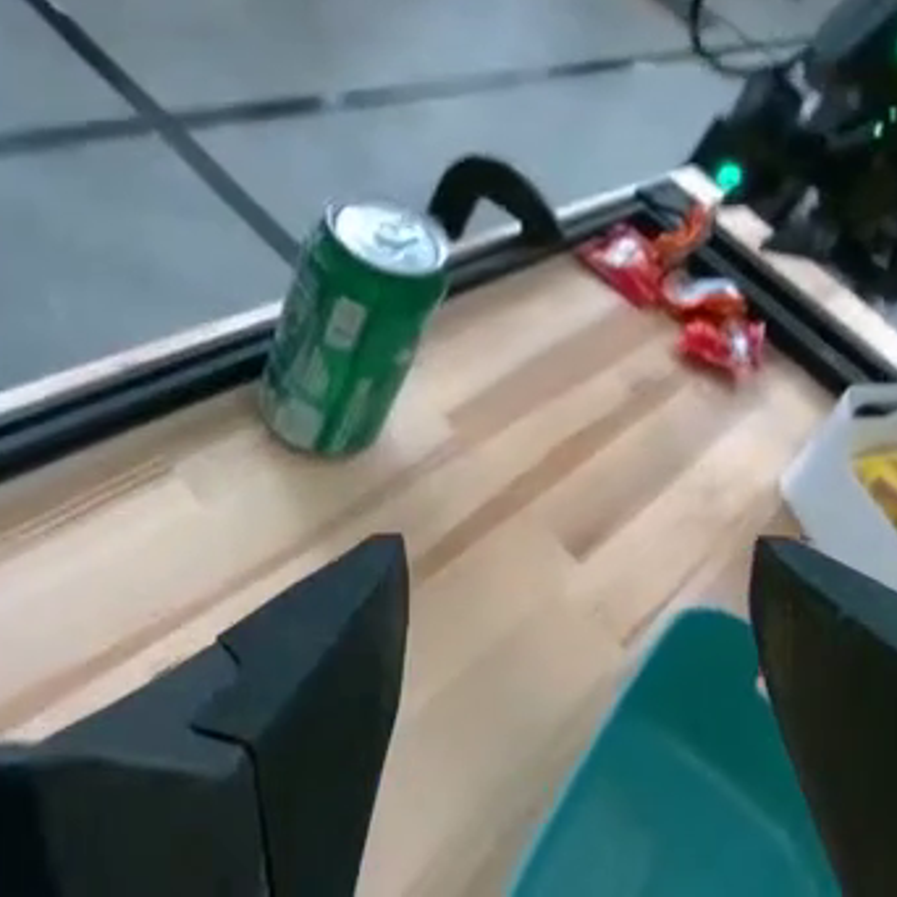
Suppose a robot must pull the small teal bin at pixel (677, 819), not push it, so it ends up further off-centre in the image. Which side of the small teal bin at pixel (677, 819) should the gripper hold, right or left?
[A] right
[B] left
A
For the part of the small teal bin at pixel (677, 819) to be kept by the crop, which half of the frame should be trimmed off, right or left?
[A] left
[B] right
A
